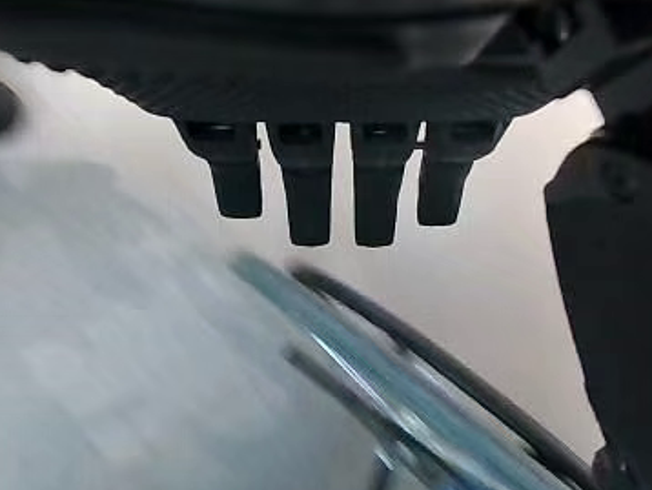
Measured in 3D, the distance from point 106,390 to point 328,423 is 31.4 centimeters.
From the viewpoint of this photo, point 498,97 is 7.6 centimeters away.
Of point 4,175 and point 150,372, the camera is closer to point 4,175.
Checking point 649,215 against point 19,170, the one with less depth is point 649,215.
